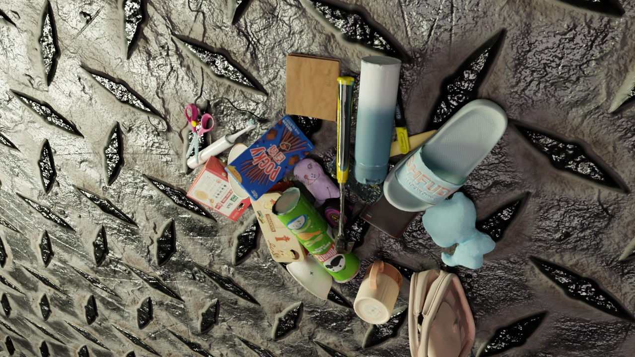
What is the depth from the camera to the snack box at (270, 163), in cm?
86.4
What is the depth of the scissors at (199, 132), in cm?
96.8
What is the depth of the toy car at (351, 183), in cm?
87.5
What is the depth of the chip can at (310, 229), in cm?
93.5
